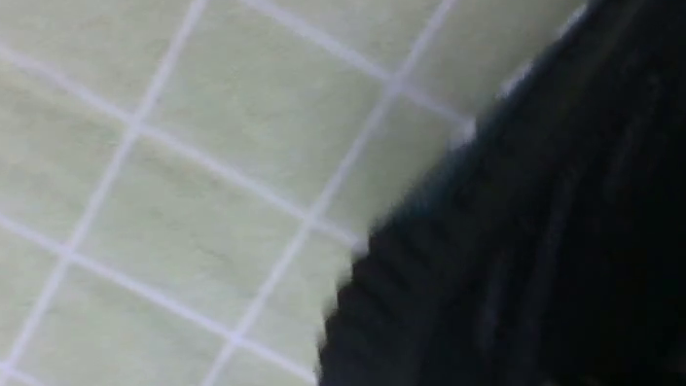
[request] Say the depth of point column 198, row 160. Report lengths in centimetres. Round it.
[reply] Approximately 21 cm
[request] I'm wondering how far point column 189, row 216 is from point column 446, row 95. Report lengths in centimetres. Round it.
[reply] Approximately 7 cm
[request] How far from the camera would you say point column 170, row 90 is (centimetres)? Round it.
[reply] Approximately 21 cm
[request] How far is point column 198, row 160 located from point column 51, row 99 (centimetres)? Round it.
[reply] Approximately 4 cm
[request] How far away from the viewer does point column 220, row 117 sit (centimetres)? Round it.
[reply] Approximately 21 cm
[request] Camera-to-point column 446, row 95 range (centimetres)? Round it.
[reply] Approximately 21 cm
